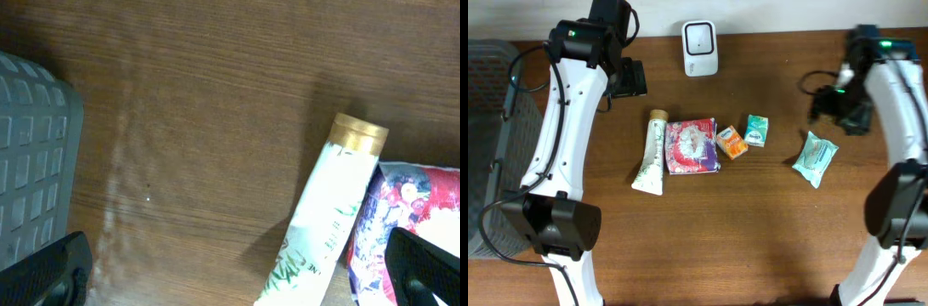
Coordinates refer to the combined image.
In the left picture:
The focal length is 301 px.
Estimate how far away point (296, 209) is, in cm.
30.9
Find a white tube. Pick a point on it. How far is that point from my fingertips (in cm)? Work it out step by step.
Where the fingertips would meet: pixel (237, 246), depth ~ 9.5 cm
White tube: pixel (318, 217), depth ~ 28.1 cm
Ahead = object depth - fingertip depth = 28.1 - 9.5 = 18.6 cm
Right of the fingertips ~ 7.4 cm
Down from the fingertips ~ 3.9 cm
Total distance = sqrt(ahead**2 + right**2 + down**2) = sqrt(18.6**2 + 7.4**2 + 3.9**2) = 20.4 cm
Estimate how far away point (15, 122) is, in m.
0.22
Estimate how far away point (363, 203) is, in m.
0.27
